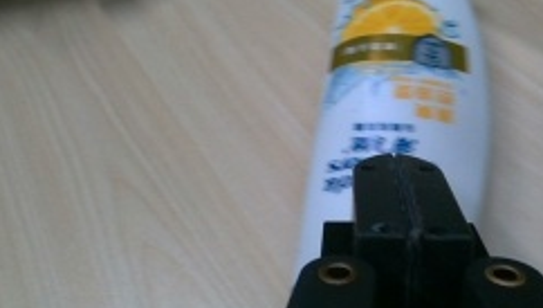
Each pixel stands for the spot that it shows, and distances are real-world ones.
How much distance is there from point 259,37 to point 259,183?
0.287 feet

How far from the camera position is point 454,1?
18.3cm

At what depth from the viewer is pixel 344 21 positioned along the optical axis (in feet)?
0.63

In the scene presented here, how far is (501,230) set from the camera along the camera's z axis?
0.510ft

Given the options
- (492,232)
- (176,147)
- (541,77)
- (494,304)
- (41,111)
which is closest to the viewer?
(494,304)

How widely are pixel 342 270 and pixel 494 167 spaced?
0.12m

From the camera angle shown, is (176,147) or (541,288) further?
(176,147)

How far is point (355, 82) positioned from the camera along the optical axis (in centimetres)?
16.7

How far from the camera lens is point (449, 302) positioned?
7.2 cm

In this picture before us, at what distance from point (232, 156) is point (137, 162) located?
4.5 cm

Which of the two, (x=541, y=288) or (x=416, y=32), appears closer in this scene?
(x=541, y=288)

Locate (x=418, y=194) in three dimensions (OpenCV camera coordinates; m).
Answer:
(0.026, 0.007, 0.084)

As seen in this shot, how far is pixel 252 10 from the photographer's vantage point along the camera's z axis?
265 millimetres

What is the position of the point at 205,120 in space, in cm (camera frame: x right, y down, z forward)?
(-2.9, -1.5, 22.9)

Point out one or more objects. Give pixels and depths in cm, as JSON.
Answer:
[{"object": "bottle", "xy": [398, 77], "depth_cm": 16.2}]

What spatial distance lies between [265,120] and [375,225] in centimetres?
14.5

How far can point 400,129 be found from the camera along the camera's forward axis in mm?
151

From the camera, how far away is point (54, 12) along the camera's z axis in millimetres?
323
